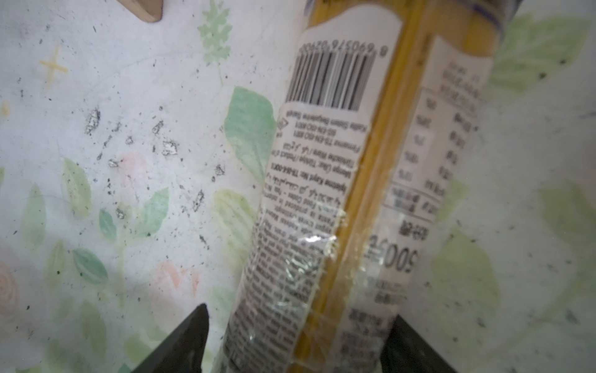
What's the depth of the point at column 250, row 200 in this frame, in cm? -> about 11.5 centimetres
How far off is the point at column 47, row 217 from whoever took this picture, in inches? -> about 6.2 inches
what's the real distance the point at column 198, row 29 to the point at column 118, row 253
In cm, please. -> about 14.3 centimetres
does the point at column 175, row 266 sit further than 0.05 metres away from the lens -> yes
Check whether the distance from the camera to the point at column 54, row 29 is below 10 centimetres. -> no
